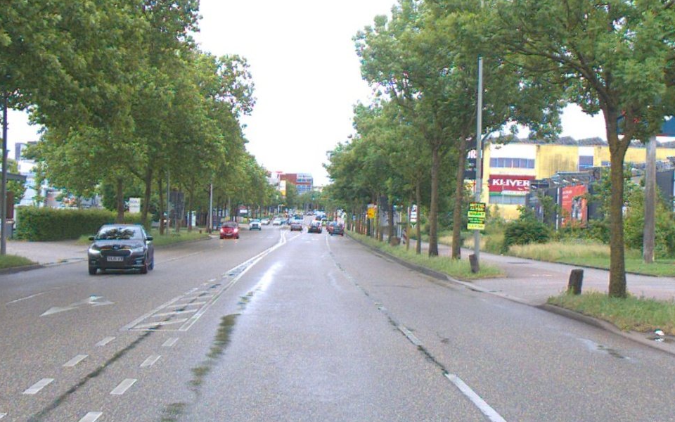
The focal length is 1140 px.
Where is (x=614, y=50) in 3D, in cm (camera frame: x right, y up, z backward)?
(460, 253, -1897)

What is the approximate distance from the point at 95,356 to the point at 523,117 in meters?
32.2

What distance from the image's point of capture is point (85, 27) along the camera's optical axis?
2673 cm

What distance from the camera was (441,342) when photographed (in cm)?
1536

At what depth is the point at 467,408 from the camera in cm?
972

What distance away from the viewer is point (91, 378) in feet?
36.1

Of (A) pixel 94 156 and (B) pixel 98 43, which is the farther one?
(A) pixel 94 156

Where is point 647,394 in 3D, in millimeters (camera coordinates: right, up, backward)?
(2953, -1661, -10825)

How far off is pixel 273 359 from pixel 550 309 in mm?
10330

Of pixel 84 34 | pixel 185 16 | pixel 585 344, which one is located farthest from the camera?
pixel 185 16

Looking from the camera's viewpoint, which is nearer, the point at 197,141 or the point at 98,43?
the point at 98,43

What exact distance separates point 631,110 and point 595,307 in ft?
11.4

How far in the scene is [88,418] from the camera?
8774 millimetres

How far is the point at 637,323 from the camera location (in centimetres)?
1790

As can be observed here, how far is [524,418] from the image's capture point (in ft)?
30.6

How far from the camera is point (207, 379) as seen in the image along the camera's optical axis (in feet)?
36.9

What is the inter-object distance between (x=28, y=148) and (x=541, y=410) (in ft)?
224

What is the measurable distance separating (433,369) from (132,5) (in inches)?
843

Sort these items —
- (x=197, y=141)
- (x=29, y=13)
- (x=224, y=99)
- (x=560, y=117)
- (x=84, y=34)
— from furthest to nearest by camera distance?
(x=224, y=99) > (x=197, y=141) > (x=560, y=117) > (x=84, y=34) > (x=29, y=13)

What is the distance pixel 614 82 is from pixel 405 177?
46.4 meters

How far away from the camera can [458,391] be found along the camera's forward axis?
10.8 metres

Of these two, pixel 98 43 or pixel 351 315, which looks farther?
pixel 98 43

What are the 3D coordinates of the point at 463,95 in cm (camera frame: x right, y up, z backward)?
(460, 406, -4186)
